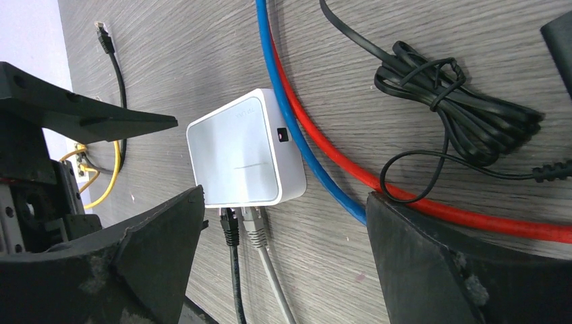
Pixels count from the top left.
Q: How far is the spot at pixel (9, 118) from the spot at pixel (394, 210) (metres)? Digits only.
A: 0.205
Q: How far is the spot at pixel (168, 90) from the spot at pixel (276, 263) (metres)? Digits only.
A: 0.206
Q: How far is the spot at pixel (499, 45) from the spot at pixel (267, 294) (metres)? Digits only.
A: 0.215
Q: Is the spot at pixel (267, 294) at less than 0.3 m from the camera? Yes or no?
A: Yes
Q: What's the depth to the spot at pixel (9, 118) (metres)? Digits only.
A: 0.160
